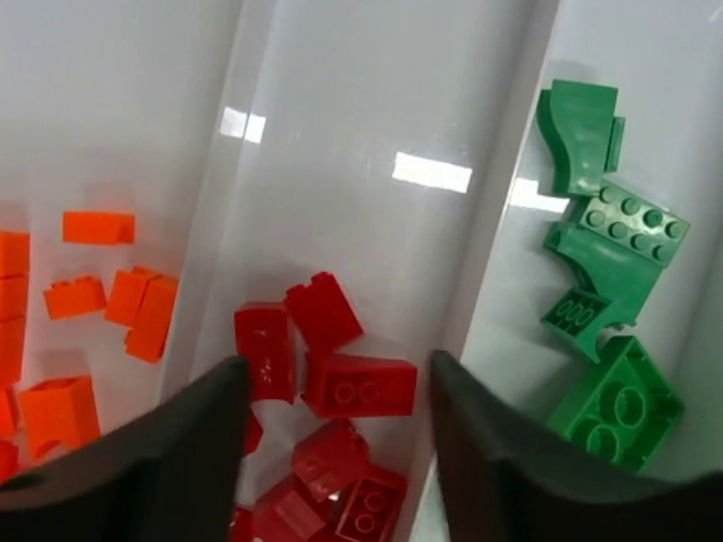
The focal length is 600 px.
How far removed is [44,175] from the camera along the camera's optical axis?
188 mm

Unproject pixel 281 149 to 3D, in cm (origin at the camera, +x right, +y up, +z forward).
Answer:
(-2.5, 3.8, 18.9)

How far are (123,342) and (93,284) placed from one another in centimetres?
2.1

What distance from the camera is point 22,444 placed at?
194 millimetres

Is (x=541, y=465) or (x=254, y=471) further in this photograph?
(x=254, y=471)

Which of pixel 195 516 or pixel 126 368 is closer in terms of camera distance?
pixel 195 516

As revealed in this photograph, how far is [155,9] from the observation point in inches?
7.29

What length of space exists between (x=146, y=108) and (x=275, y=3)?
51 mm

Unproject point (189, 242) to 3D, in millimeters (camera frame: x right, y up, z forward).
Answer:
(-52, 9, 183)

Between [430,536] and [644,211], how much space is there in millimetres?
127

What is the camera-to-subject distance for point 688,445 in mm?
183

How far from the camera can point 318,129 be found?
18.9 centimetres

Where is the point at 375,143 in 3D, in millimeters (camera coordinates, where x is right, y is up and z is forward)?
(5, 40, 190)

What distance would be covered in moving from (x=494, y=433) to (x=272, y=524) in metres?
0.12

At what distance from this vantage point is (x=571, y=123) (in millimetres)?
176

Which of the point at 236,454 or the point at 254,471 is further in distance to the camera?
the point at 254,471

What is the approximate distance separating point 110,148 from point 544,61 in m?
0.13

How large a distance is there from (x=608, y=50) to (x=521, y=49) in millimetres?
28

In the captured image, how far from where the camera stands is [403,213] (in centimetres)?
19.3

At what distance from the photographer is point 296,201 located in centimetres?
19.1

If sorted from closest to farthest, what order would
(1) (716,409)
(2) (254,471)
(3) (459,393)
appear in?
(3) (459,393) < (1) (716,409) < (2) (254,471)

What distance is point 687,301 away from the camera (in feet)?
0.65

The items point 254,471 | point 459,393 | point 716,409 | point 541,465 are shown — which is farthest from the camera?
point 254,471
